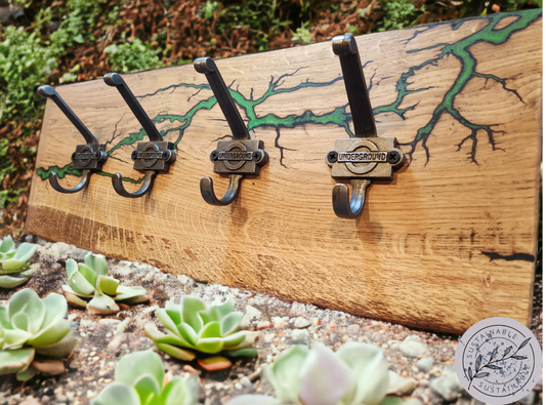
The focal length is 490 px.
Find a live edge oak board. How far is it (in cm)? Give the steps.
Pixel: (289, 210)
Endpoints: (35, 181), (539, 173)
Size in pixels = √((539 − 35)² + (181 − 173)²) = 504 px
True size ≈ 43.4 cm
Distance from the camera = focal length × true size / size in pixels = 490 × 43.4 / 504 = 42.2 cm
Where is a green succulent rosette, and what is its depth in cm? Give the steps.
Pixel: (201, 330)
Endpoints: (148, 324), (255, 336)
Size in pixels = √((255 − 148)² + (336 − 324)²) = 108 px
True size ≈ 7.5 cm
Distance from the camera = focal length × true size / size in pixels = 490 × 7.5 / 108 = 34.0 cm
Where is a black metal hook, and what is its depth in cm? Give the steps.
Pixel: (367, 143)
Endpoints: (352, 36), (361, 212)
Size in pixels = √((361 − 352)² + (212 − 36)²) = 176 px
True size ≈ 14.5 cm
Distance from the camera = focal length × true size / size in pixels = 490 × 14.5 / 176 = 40.4 cm
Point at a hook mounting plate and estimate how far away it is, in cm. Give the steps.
Pixel: (365, 158)
Endpoints: (326, 160), (403, 155)
Size in pixels = √((403 − 326)² + (160 − 155)²) = 77 px
True size ≈ 6.4 cm
Distance from the camera = focal length × true size / size in pixels = 490 × 6.4 / 77 = 40.7 cm
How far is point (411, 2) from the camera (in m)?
0.562
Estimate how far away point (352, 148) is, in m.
0.412
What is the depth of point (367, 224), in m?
0.407
